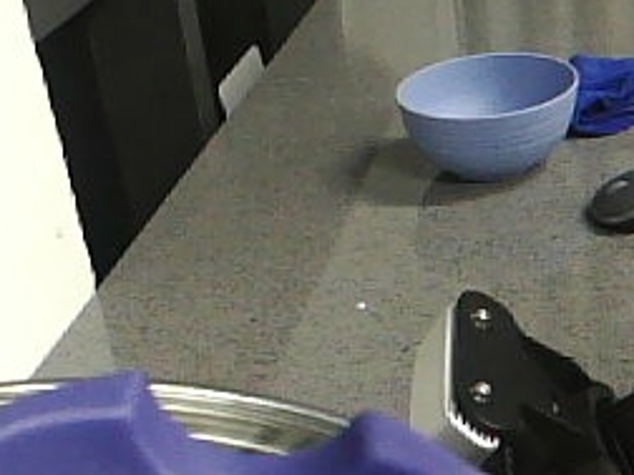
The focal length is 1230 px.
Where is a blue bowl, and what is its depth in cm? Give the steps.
Position in the image: (454, 96)
Edge pixels: (403, 116), (569, 116)
Size in the image = 569 − 403 = 166 px
True size ≈ 12.7 cm
Distance from the camera = focal length × true size ÷ size in the image = 1230 × 12.7 ÷ 166 = 94.1 cm
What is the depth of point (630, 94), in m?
1.055
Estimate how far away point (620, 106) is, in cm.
105.1
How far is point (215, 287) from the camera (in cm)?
91.4
